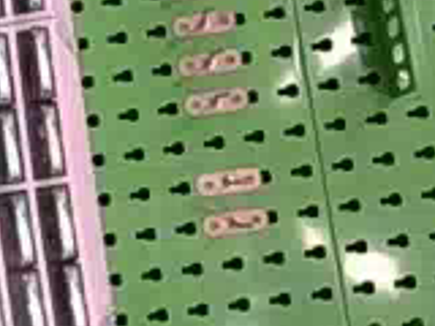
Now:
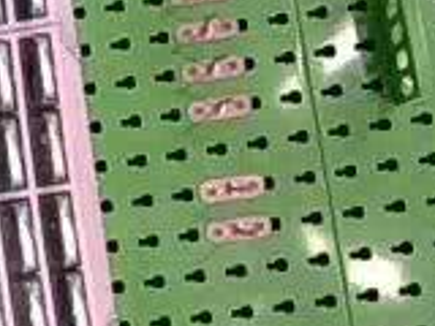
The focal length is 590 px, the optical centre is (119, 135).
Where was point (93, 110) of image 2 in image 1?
[91, 103]
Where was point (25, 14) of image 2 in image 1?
[23, 8]
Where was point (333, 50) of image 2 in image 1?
[329, 44]
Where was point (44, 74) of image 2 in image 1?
[42, 68]
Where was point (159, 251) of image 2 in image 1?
[156, 244]
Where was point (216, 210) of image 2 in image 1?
[213, 203]
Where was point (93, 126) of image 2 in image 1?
[91, 120]
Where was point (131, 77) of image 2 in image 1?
[129, 71]
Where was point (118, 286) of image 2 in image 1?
[115, 279]
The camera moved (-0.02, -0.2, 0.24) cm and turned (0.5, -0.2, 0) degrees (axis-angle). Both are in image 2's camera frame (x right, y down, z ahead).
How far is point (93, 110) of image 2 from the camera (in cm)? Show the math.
Match in image 1: (91, 103)
Lens distortion: small
Without the rotation = (91, 103) rotated by (-0.5, 0.2, 0) degrees = (93, 108)
Disparity in y = 108 - 110 = -2 px, too small to triangulate
Depth by eye ≈ 74.5 cm
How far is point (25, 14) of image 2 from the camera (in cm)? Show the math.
Match in image 1: (23, 8)
Lens distortion: small
Without the rotation = (23, 8) rotated by (-0.5, 0.2, 0) degrees = (25, 13)
Disparity in y = 13 - 14 = -1 px, too small to triangulate
Depth by eye ≈ 60.7 cm
